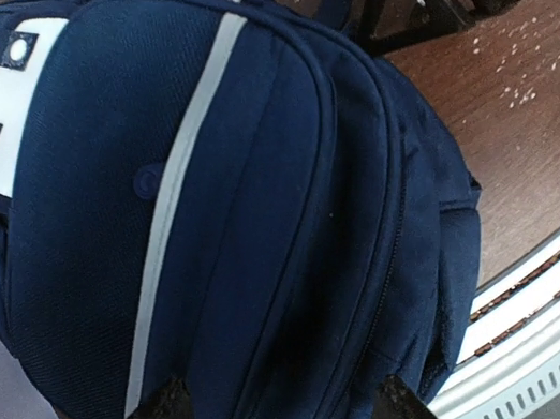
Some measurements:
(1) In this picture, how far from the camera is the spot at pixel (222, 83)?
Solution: 13.3 centimeters
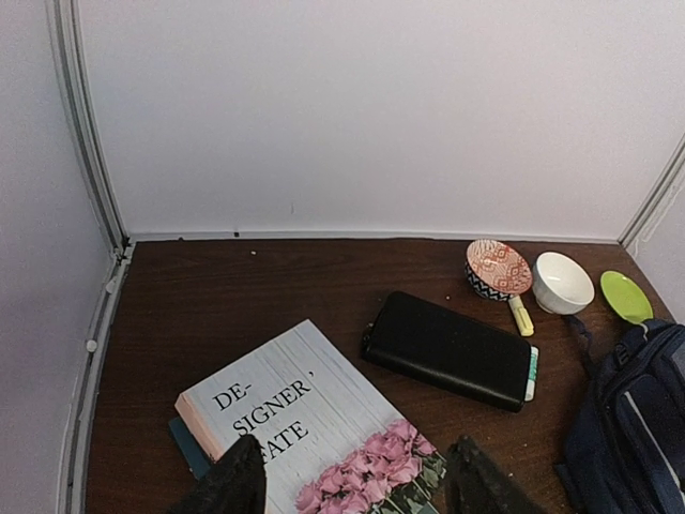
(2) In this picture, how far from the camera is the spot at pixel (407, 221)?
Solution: 64.0 centimeters
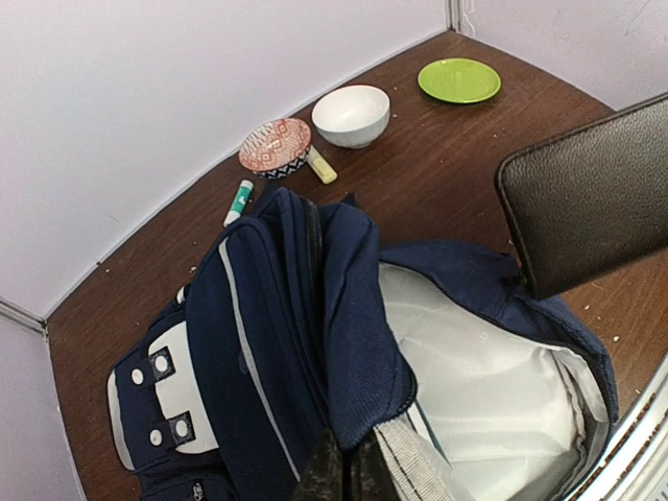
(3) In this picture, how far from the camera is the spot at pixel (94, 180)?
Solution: 49.2 centimeters
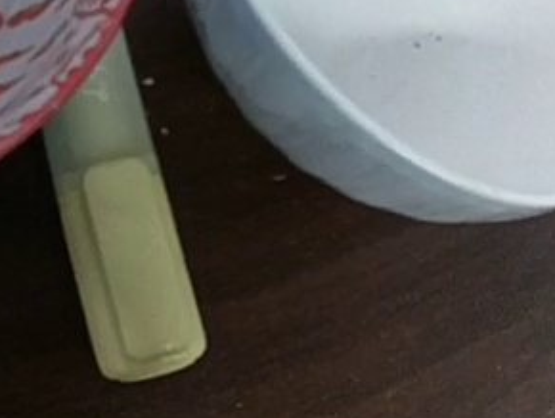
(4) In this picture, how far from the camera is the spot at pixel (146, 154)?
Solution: 13.6 centimeters
